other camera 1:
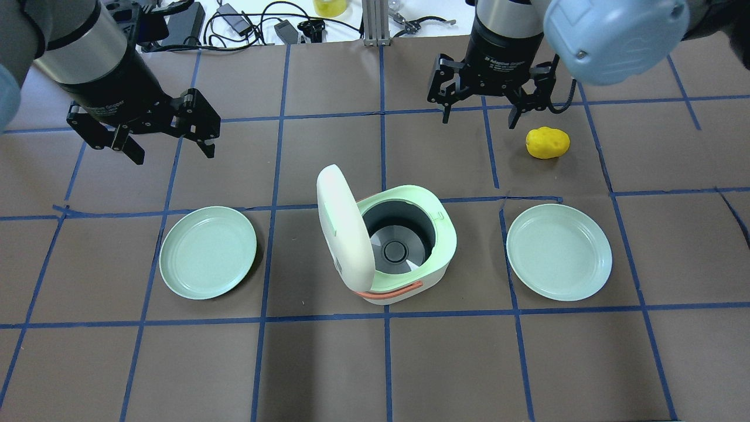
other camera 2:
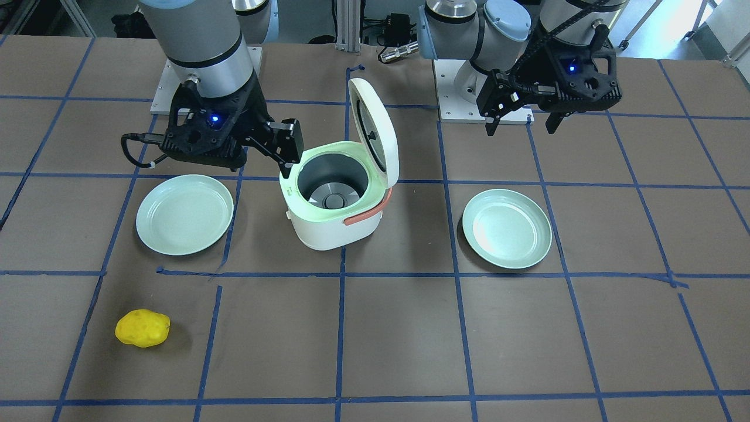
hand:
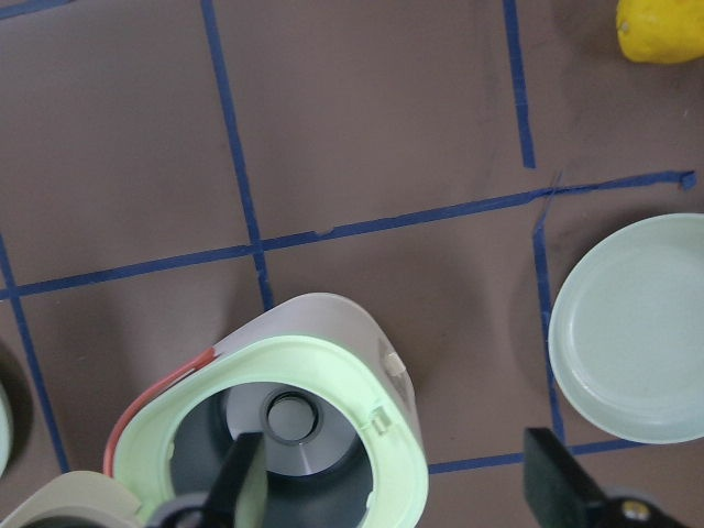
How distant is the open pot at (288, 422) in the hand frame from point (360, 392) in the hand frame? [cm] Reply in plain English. Measured in 3D, the distance from point (360, 392) in the hand frame to the open pot at (288, 422) in the hand frame is 15.0 cm.
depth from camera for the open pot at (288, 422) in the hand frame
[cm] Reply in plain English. The open pot at (288, 422) in the hand frame appears at a camera distance of 42.3 cm.
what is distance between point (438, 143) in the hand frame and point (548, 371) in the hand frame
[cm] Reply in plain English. Measured in 3D, the distance from point (438, 143) in the hand frame to point (548, 371) in the hand frame is 22.6 cm.
